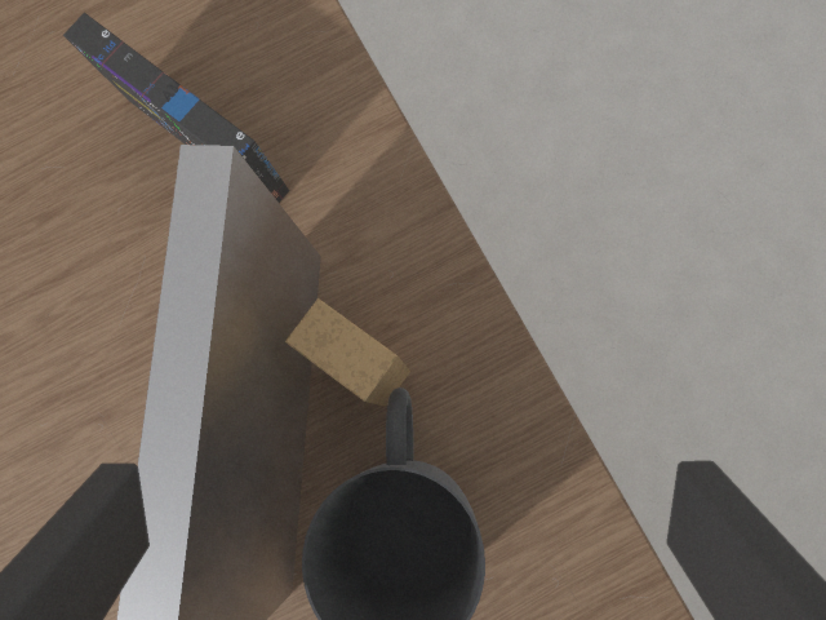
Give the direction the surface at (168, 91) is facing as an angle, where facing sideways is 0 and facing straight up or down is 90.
90°
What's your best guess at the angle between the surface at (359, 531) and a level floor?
0°
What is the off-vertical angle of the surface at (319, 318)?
90°
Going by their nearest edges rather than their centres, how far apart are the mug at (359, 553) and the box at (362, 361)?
0.4 cm
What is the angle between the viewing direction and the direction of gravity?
11°
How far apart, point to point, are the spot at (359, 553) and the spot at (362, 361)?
13.6 cm
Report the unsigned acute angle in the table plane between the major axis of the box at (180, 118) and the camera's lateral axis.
39°
